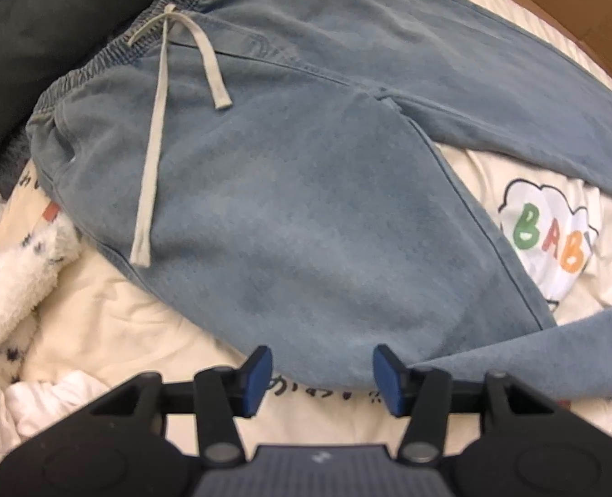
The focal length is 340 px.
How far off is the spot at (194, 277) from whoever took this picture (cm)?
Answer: 24.1 cm.
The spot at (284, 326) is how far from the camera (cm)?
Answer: 23.7 cm.
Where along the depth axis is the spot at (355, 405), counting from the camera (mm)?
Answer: 235 mm.
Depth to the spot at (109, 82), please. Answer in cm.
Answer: 28.4 cm.
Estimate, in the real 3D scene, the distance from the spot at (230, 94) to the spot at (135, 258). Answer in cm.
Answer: 18.3 cm.
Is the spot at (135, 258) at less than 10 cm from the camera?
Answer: No.
